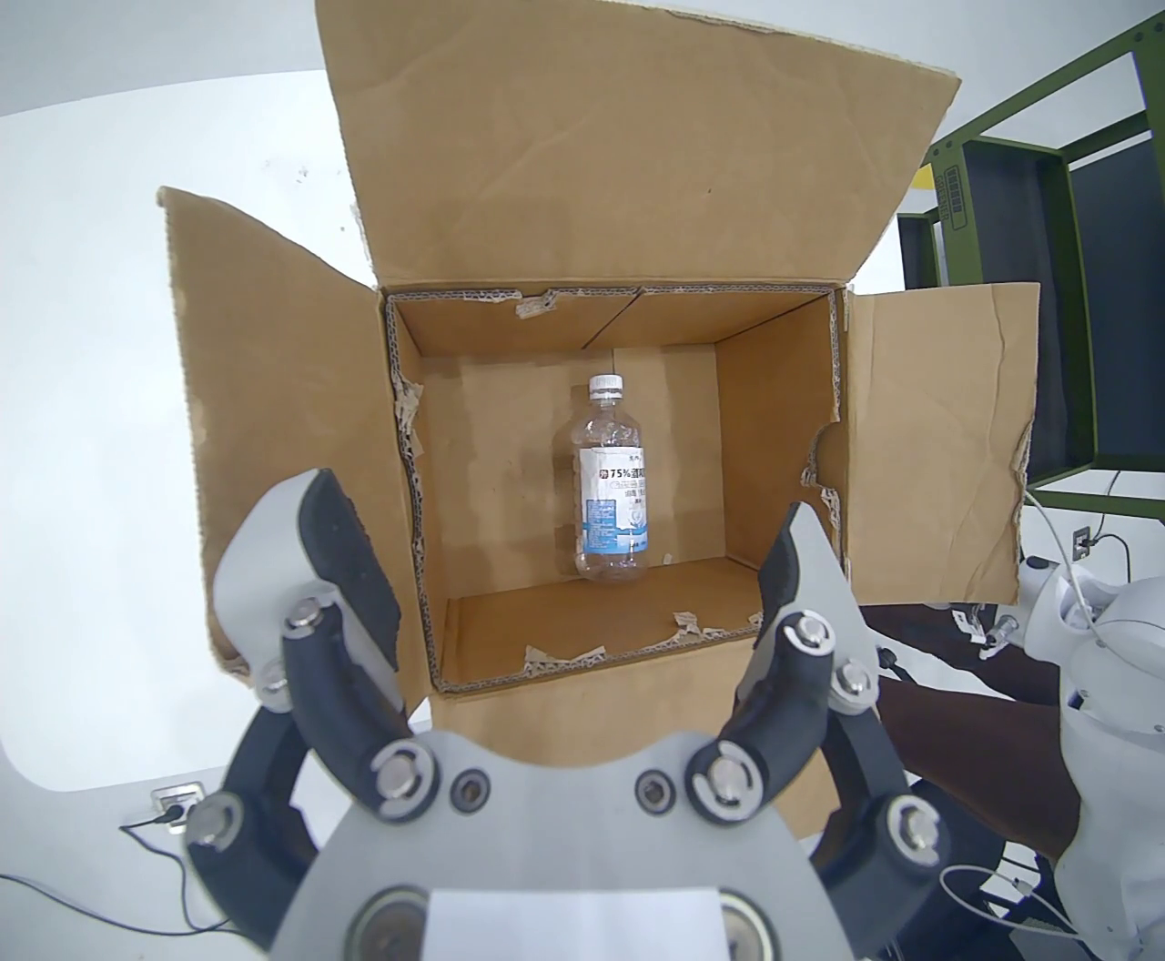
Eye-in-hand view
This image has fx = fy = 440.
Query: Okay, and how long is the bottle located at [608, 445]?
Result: Probably 17.9 centimetres.
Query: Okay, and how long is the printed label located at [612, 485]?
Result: Probably 9.0 centimetres.
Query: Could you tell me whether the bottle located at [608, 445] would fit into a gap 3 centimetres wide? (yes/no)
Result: no
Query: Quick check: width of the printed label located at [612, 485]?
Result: I'd say 5.5 centimetres.
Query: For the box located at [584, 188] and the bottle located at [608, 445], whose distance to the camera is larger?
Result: The bottle is further away.
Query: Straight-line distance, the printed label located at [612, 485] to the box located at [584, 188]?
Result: It's about 21.8 centimetres.
